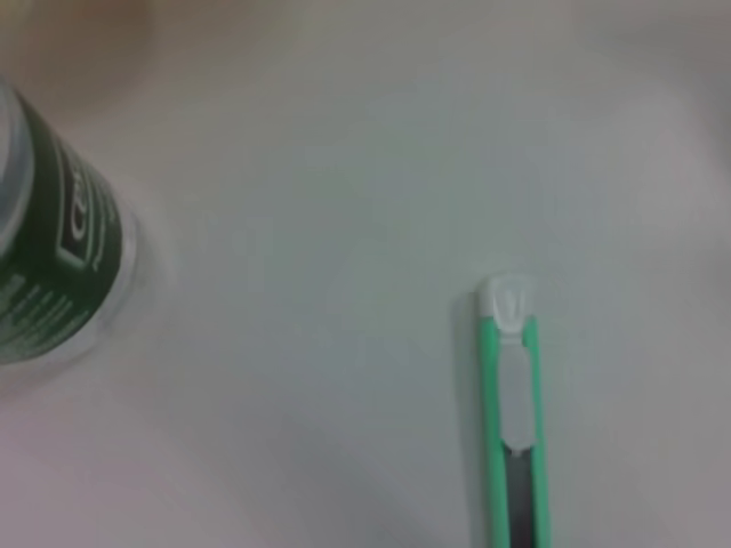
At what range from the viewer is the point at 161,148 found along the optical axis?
213 mm

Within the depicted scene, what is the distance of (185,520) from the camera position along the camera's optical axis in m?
0.192

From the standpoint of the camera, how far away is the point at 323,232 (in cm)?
20.9

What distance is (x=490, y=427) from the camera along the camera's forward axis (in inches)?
7.68

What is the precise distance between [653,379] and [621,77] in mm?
95

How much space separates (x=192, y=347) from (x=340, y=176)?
0.068m

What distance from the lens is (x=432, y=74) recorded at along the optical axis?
0.721ft

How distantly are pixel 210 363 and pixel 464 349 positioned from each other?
0.241 ft

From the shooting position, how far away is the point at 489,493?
0.636 feet

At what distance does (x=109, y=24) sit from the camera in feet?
0.722

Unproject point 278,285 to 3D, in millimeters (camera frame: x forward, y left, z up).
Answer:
(206, 24, -3)

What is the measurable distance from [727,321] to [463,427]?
85 mm

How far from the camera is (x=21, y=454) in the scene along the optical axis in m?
0.195

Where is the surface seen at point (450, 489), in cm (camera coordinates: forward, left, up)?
(19.6, -2.6, -6.0)

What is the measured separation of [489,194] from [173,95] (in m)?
0.102

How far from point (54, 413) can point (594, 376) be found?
0.154 m

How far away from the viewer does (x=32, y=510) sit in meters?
0.192

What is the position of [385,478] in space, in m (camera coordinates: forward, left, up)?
(0.196, -0.008, -0.057)
